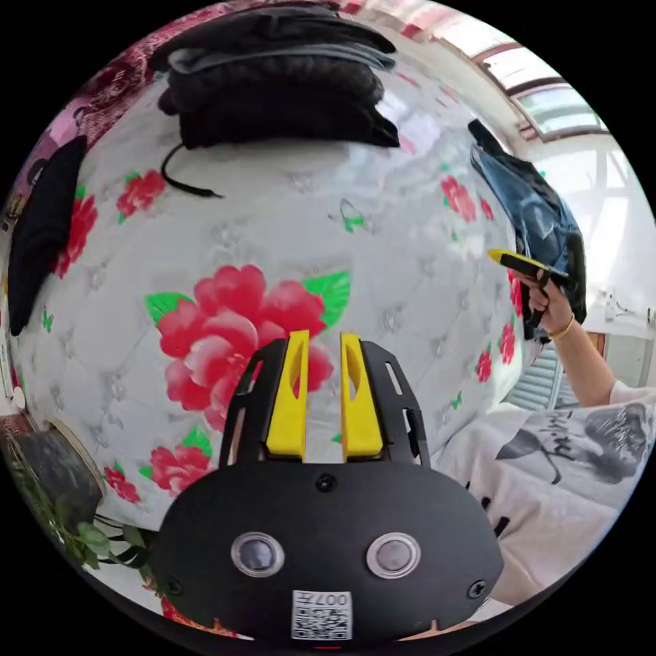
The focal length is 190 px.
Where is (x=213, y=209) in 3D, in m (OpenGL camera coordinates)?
(-0.148, 0.158, -0.186)

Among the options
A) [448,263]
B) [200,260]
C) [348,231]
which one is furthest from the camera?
[448,263]

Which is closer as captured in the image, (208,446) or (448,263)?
(208,446)

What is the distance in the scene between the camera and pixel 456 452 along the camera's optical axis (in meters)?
0.34

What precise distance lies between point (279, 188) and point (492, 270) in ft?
1.80

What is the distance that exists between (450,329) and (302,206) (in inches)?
13.18

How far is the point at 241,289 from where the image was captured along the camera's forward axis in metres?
0.21

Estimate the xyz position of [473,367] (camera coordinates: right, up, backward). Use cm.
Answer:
(33.6, -7.7, -37.2)

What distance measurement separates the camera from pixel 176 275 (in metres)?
0.18

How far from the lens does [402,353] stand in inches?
11.38

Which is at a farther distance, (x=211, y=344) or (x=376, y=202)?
(x=376, y=202)

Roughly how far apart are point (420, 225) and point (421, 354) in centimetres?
23.5

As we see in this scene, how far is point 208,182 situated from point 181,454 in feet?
1.23

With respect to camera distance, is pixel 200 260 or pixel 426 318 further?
pixel 426 318

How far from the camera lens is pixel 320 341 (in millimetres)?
243

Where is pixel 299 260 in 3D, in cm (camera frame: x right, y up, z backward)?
(-3.8, 9.3, -22.9)

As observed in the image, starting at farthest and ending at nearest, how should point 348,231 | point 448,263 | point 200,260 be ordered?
point 448,263 > point 348,231 > point 200,260

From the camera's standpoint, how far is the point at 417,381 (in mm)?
305

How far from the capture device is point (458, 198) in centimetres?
34.8

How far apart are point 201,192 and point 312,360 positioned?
27.2cm

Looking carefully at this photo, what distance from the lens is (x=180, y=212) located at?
17.0 centimetres

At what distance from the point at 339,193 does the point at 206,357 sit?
0.959 ft

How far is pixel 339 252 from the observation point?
0.25 metres
